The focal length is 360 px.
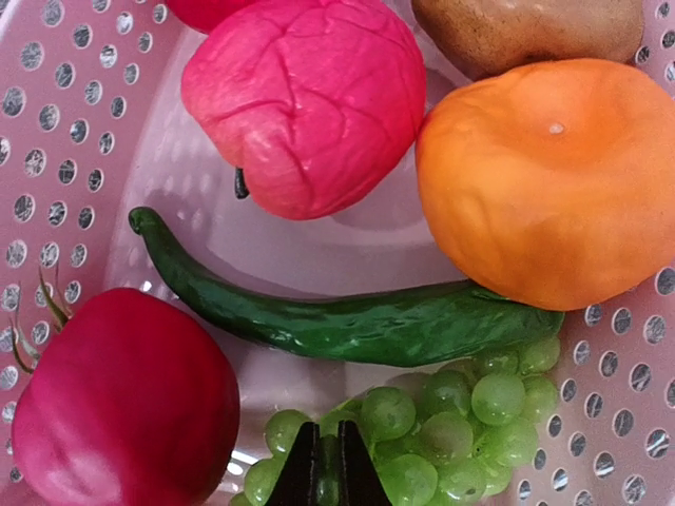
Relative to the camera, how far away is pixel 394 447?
11.0cm

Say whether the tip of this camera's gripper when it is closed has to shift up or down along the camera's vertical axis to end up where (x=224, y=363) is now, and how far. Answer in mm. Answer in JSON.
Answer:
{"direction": "up", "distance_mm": 19}

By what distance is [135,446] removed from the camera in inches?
2.63

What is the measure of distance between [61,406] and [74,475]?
0.017 meters

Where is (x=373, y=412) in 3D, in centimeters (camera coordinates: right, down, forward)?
(1.5, 5.2, 11.1)

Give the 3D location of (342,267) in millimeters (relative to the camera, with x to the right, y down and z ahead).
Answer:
(5, 5, 131)

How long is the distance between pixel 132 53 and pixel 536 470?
0.735ft

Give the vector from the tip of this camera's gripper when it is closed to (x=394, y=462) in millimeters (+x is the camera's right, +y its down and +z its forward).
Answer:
(21, 14, 7)

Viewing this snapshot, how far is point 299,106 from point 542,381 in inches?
5.00

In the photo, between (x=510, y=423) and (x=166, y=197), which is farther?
(x=166, y=197)

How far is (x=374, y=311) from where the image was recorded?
4.16 inches

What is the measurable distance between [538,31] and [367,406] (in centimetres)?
13.1

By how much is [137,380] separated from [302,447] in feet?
0.138

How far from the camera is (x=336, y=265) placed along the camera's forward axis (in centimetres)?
13.1

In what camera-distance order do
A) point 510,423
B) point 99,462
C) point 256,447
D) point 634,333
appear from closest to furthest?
point 99,462, point 634,333, point 510,423, point 256,447

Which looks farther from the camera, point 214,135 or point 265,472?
point 265,472

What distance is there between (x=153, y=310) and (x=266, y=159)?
51 millimetres

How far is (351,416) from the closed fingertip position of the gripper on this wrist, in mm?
19

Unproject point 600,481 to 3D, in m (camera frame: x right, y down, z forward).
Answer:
(0.085, 0.071, 0.074)

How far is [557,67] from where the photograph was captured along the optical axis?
0.077 m

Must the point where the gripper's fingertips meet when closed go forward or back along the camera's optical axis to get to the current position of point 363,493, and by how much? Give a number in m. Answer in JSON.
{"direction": "back", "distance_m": 0.034}

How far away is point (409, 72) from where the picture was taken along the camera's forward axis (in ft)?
0.262

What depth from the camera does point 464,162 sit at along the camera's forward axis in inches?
3.17

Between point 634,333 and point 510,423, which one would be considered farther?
point 510,423

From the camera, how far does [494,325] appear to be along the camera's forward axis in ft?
0.334

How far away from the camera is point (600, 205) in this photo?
0.207 feet

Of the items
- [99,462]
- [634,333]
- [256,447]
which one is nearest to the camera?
[99,462]
